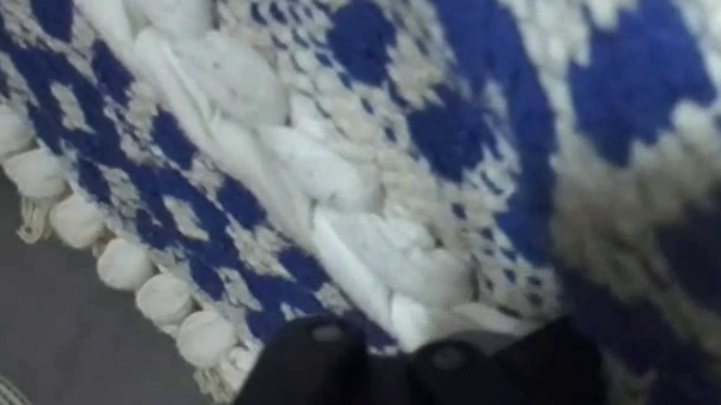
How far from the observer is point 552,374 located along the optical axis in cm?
12.0

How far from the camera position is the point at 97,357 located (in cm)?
45.9

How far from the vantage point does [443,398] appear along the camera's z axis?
0.362 feet

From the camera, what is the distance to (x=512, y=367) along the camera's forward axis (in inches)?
4.61

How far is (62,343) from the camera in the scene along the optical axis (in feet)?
1.525

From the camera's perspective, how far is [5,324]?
47.8cm
